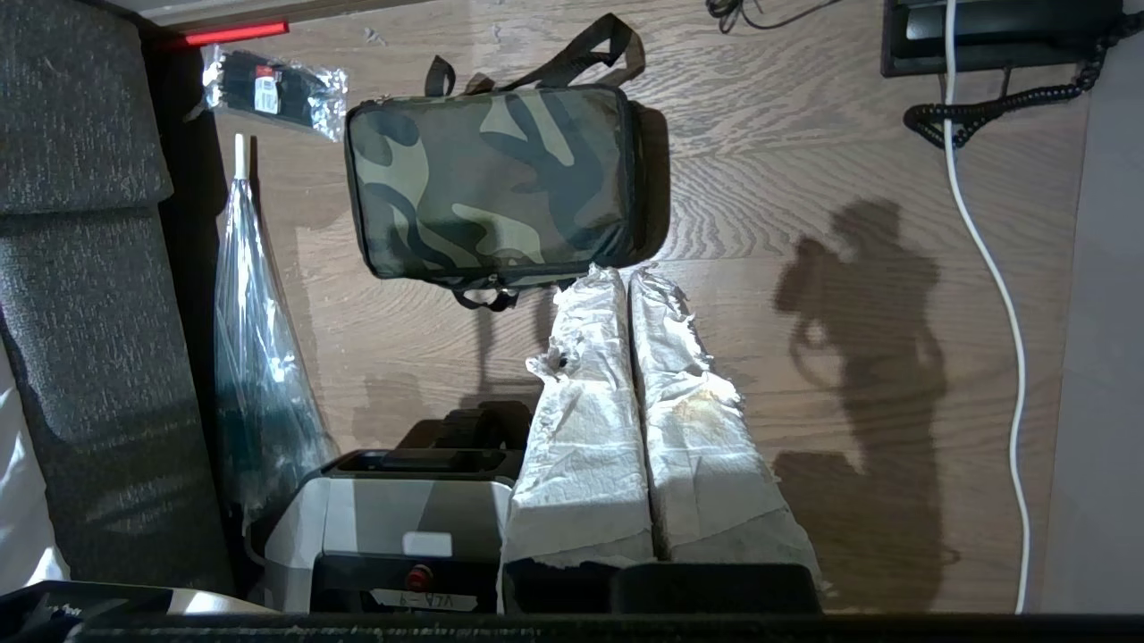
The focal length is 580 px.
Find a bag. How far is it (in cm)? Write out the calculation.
Position in the image: (494, 171)
Edges: (353, 212), (639, 141)
Span in the image = sqrt((639 - 353)^2 + (212 - 141)^2) = 295 px
True span ≈ 33.4 cm
Depth = focal length * true span / span in the image = 580 * 33.4 / 295 = 65.7 cm
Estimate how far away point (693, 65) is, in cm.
72.4
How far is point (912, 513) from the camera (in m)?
0.783
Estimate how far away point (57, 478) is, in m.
0.680
